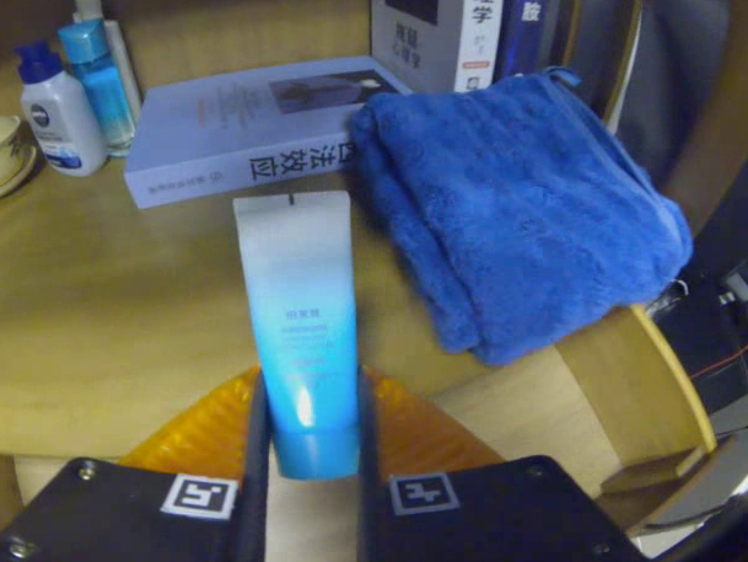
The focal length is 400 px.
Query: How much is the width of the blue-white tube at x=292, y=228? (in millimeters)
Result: 33 millimeters
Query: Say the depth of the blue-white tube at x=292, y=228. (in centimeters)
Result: 12.5 centimeters
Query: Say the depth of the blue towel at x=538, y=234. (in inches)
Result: 6.3 inches
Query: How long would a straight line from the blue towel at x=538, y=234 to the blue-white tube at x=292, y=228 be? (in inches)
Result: 4.4 inches
